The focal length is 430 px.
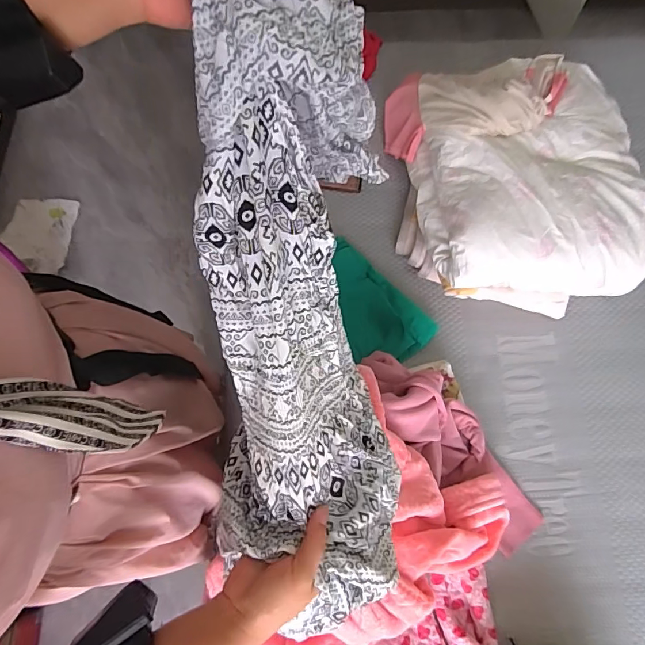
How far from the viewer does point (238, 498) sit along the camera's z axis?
419 mm

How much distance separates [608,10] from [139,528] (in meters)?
2.389

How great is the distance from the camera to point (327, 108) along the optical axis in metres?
0.385

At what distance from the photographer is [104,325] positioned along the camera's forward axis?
16.16 inches

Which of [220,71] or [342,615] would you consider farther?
[342,615]

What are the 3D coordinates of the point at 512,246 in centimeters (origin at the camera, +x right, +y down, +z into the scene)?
(31.2, -12.4, 70.7)

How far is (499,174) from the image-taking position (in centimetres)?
74.7

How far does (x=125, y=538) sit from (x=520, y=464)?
64.8 centimetres

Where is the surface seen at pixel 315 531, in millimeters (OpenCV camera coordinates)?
(-6, 188, 380)

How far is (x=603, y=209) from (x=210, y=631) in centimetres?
83.5

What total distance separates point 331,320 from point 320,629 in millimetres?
361

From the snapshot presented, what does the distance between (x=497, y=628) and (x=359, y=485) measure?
1.556 ft

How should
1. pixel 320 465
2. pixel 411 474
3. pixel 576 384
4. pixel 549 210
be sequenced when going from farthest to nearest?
pixel 576 384 > pixel 549 210 > pixel 411 474 > pixel 320 465

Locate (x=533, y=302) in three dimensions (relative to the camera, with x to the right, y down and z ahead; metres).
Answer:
(0.406, -0.036, 0.822)

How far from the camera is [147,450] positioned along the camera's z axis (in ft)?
1.310

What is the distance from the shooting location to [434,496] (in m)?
0.593

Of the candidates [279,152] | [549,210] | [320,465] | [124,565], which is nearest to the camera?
[279,152]

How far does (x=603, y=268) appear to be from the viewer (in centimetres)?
74.6

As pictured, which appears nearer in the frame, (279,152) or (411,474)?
(279,152)

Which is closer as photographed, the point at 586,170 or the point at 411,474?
the point at 411,474

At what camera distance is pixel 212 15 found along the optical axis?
0.293 meters

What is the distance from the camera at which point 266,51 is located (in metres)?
0.294

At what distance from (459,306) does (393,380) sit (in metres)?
0.262
